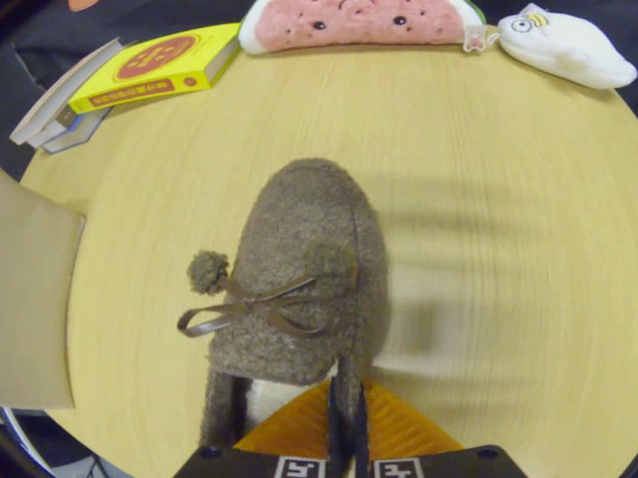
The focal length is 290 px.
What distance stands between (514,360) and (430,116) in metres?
0.240

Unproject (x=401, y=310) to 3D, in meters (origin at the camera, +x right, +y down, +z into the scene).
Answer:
(0.051, 0.051, 0.173)

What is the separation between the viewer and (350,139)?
23.3 centimetres

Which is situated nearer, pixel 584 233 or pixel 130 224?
pixel 584 233

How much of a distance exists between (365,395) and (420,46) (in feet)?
1.376

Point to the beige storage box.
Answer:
(14, 286)

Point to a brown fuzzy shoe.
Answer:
[304,268]

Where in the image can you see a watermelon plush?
(358,10)

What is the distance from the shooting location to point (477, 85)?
24.0 cm

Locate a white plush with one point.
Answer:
(566,46)

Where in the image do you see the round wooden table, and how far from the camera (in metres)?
[512, 195], 0.188 metres

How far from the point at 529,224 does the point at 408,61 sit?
0.253 meters

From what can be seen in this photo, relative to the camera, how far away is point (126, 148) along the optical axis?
0.300 meters

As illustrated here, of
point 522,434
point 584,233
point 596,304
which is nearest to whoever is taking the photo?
point 522,434

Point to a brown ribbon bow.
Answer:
[249, 303]

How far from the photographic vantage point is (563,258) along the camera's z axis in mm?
161

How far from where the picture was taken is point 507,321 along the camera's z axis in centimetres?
15.5

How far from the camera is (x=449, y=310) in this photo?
0.166 metres

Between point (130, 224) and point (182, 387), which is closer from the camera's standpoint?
point (182, 387)

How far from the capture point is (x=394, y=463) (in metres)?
0.056

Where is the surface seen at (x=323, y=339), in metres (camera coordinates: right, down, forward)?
(0.001, 0.051, 0.121)

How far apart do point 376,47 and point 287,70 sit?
0.388ft

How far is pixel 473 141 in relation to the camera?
21.3 centimetres
